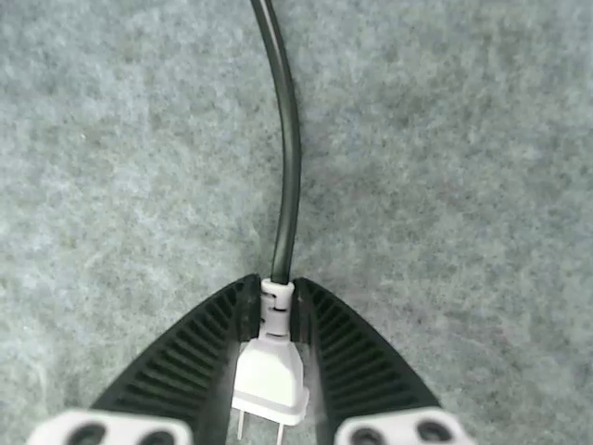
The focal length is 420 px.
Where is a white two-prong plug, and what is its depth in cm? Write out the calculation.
Location: (271, 391)
Edge pixels: (267, 418), (287, 283)
Apparent size = sqrt((287 - 267)^2 + (418 - 283)^2) = 136 px
Physical size ≈ 4.1 cm
Depth = focal length * physical size / apparent size = 420 * 4.1 / 136 = 12.7 cm
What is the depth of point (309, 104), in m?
0.115
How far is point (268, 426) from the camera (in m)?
0.134
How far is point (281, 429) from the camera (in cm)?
13.2
